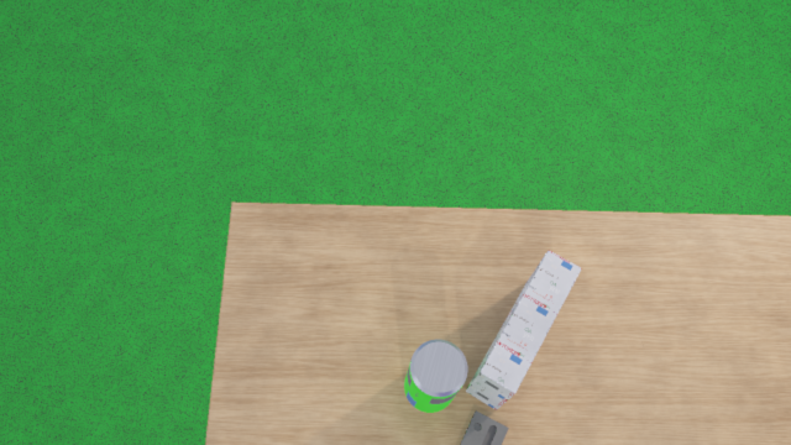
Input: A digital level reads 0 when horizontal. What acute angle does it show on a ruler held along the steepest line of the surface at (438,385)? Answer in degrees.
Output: 1
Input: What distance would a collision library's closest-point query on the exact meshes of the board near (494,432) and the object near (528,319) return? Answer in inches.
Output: 0.6
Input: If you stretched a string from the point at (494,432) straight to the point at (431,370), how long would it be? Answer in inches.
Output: 6.3
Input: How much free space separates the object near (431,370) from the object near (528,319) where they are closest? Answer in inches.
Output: 0.5
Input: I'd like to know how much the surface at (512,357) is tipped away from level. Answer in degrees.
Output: 0
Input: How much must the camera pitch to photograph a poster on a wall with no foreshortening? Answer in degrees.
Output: 66
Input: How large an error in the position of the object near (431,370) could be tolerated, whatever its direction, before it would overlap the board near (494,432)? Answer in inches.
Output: 1.3
